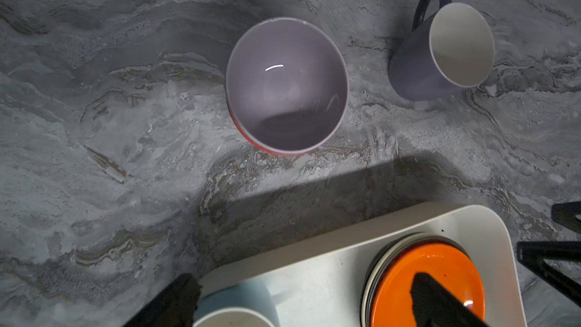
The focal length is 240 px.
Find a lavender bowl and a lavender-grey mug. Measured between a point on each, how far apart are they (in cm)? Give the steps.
Lavender bowl: at (285, 84), depth ≈ 28.1 cm
Lavender-grey mug: at (426, 66), depth ≈ 26.6 cm
Gap in the image plane ≈ 15.6 cm
Depth gap = 28.1 - 26.6 = 1.5 cm
Straight-line distance = √(gap in the image plane² + depth gap²) = √(15.6² + 1.5²) = 15.7 cm
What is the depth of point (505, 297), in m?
0.28
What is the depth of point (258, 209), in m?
0.29
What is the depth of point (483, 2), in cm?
38.4
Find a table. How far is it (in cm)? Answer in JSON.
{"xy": [77, 134], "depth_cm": 25.0}
